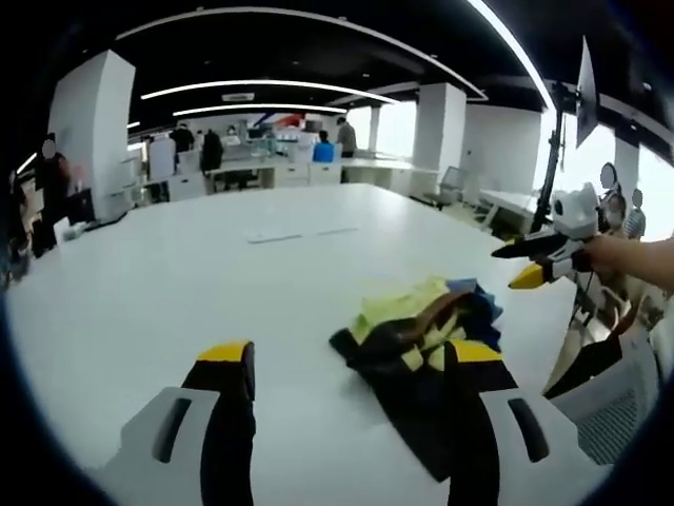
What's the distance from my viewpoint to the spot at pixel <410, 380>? 20cm
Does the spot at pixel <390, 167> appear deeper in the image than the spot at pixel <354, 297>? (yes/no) yes
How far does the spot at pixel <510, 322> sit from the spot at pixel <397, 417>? 26cm
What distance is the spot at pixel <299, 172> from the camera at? 234cm
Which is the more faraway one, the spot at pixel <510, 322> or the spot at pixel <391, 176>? the spot at pixel <391, 176>
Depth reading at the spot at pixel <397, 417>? 17cm
